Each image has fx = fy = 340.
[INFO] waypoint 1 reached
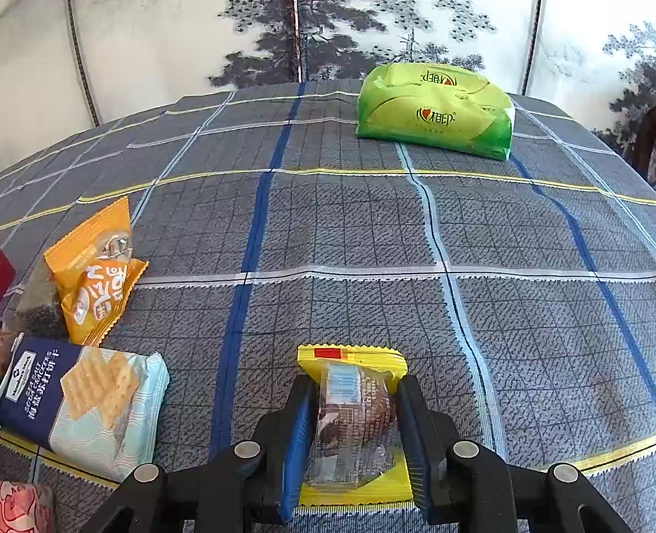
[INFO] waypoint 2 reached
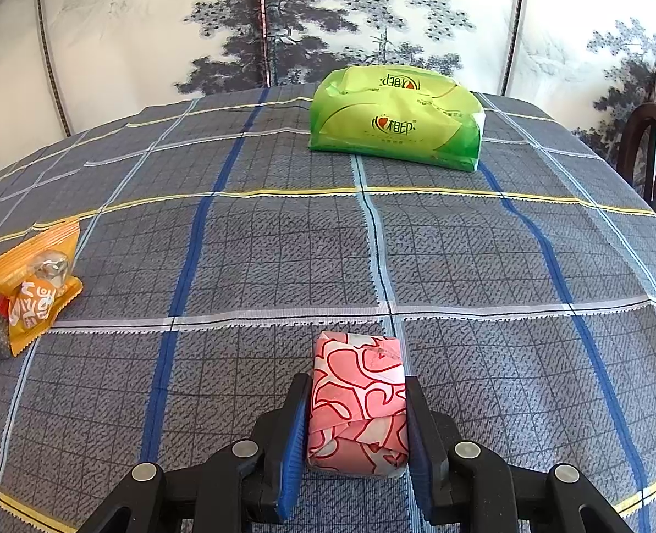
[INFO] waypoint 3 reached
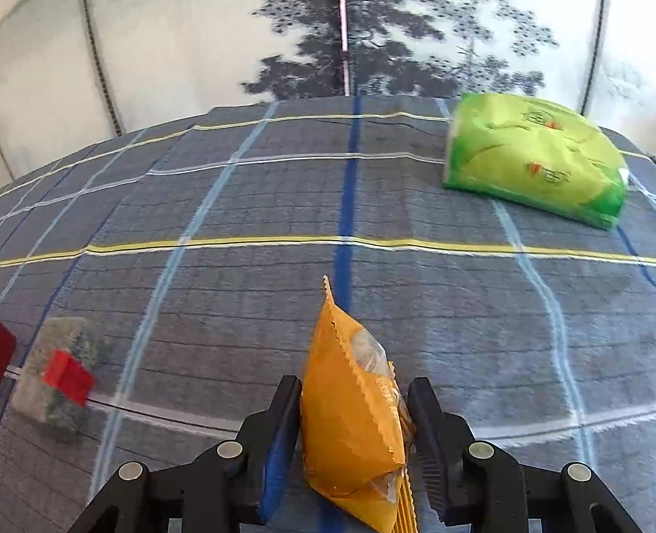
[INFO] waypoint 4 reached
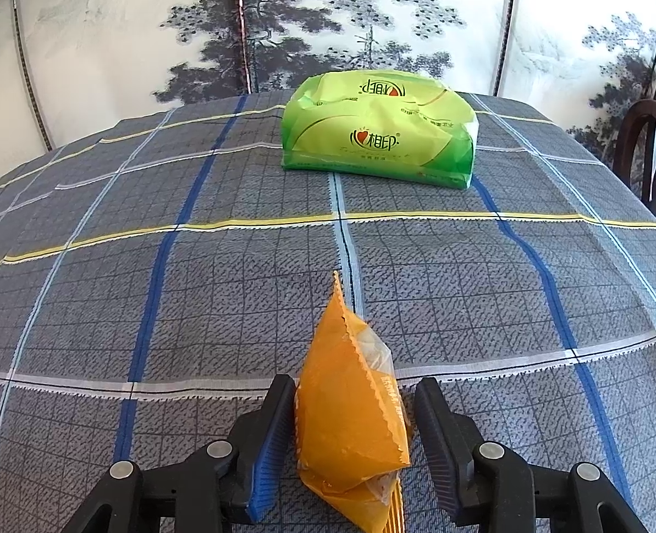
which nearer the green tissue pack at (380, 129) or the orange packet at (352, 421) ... The orange packet.
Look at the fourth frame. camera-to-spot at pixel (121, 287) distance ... 0.170m.
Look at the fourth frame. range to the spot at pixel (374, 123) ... 0.207m.
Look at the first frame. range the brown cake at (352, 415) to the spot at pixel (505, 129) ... 0.253m.
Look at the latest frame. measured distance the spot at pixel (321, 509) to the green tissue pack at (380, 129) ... 0.208m.
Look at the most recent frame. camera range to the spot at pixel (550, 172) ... 0.252m.
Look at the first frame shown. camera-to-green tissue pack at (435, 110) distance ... 0.246m.
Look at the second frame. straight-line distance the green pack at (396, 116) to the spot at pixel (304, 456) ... 0.226m.
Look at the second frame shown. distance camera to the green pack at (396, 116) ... 0.230m.
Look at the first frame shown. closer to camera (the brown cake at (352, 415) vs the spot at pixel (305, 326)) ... The brown cake at (352, 415).
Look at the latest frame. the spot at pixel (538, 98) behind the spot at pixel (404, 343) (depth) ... 0.449m.
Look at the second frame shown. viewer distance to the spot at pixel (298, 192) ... 0.227m.
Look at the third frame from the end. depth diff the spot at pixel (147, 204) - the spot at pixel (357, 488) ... 0.133m.
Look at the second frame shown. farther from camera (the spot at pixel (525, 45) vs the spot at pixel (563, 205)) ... The spot at pixel (525, 45).
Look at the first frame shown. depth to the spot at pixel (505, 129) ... 0.236m.
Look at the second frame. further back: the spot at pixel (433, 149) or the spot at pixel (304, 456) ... The spot at pixel (433, 149).
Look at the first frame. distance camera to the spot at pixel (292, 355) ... 0.139m.
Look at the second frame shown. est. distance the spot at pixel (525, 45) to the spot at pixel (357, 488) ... 0.806m.
